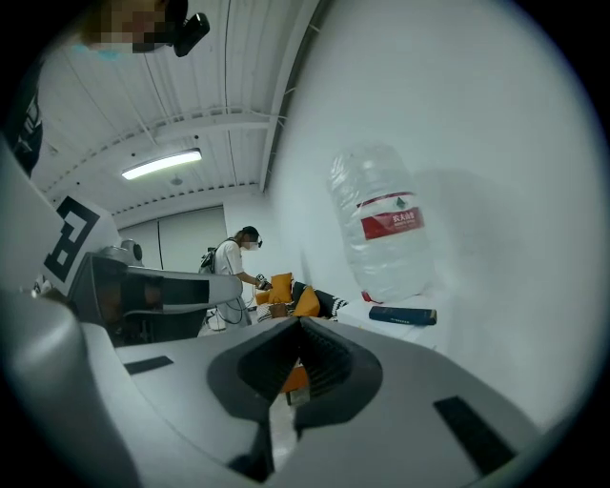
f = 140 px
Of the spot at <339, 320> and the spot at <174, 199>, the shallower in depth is the spot at <339, 320>.
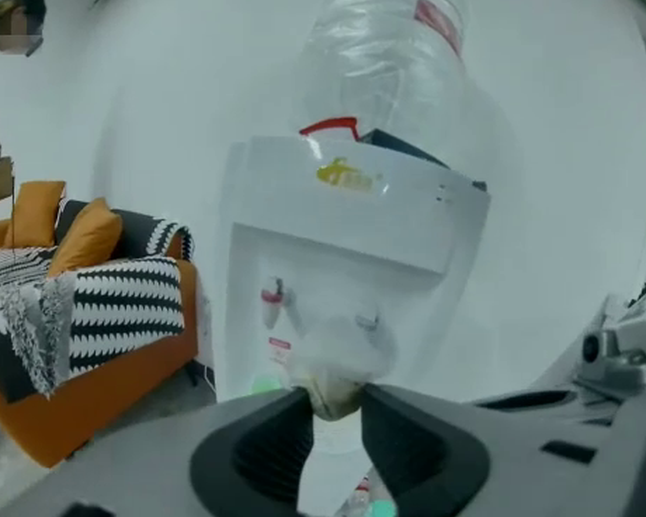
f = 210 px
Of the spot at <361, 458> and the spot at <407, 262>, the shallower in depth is the spot at <407, 262>.
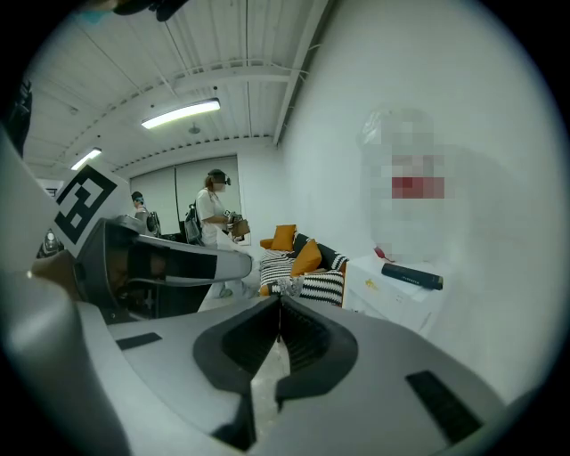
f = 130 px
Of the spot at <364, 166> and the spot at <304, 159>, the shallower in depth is the spot at <364, 166>.
